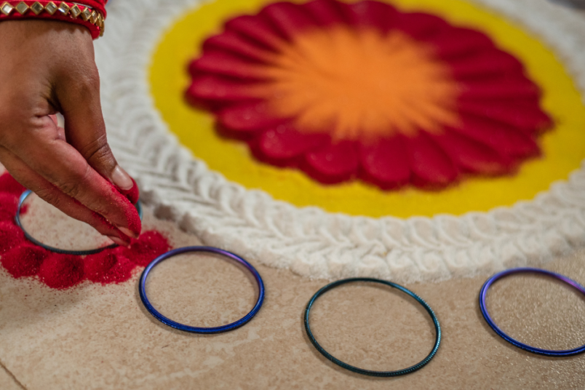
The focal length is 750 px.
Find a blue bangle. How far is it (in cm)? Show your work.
Location: (356, 368)
Edges: (305, 311), (439, 346)
Apparent size = √((439 − 305)² + (346 − 311)²) = 138 px
Actual size ≈ 6.6 cm
Distance = focal length × actual size / apparent size = 750 × 6.6 / 138 = 35.9 cm
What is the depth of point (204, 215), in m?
0.428
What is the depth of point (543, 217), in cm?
44.8
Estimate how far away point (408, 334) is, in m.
0.378
